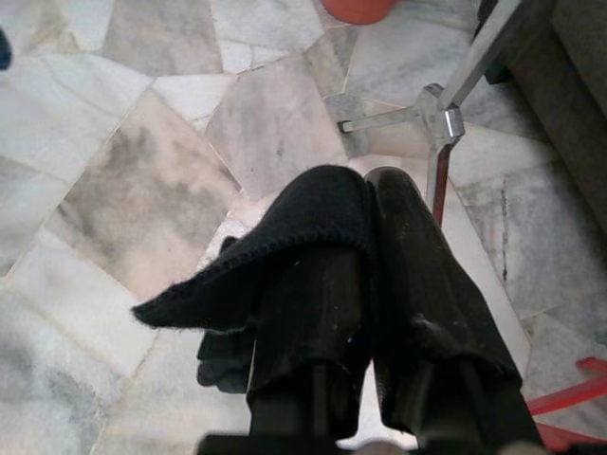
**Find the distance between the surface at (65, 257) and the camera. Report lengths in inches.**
29 in.

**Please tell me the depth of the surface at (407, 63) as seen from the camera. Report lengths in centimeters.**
92 cm.

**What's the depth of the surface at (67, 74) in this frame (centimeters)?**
87 cm.

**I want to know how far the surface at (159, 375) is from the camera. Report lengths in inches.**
26 in.

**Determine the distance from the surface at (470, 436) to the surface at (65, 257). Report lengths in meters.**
0.82 m.

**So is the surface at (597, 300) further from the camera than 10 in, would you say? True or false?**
True.

